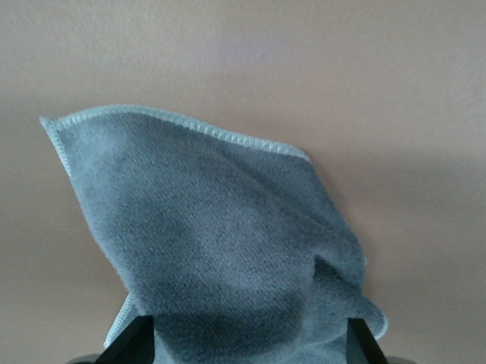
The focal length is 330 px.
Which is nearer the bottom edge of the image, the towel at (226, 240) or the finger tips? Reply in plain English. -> The finger tips are nearer the bottom of the image than the towel at (226, 240).
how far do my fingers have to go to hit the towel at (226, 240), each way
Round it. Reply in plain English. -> My fingers reach the towel once I move 0.01m to the left, 0.04m up and 0.00m forward.
